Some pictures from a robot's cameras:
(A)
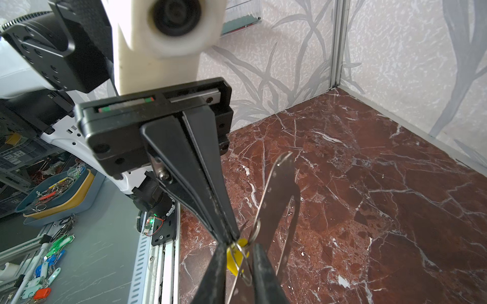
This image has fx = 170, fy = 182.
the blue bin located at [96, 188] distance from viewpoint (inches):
27.5
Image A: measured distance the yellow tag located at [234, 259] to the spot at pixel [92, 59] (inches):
8.1
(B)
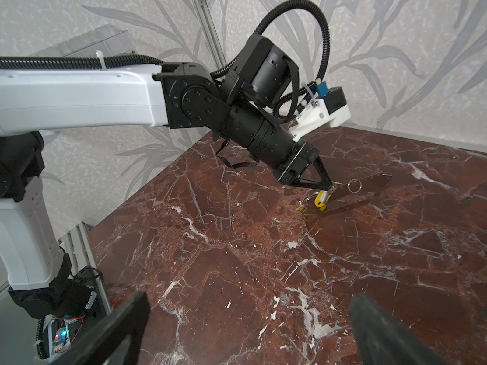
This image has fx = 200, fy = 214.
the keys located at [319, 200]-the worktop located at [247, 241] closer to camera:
keys
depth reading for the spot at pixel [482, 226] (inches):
12.8
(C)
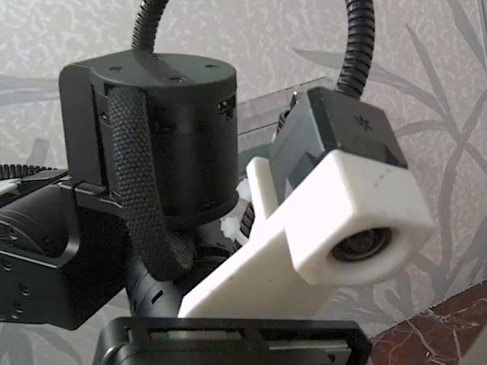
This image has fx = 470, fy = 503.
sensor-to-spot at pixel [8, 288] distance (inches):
9.8
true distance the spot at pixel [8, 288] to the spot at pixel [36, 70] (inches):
20.0
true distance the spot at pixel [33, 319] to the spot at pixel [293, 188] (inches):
6.9
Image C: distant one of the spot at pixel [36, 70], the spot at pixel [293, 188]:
spot at pixel [36, 70]
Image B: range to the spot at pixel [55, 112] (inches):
8.5
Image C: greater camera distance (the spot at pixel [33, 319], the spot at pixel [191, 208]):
spot at pixel [33, 319]
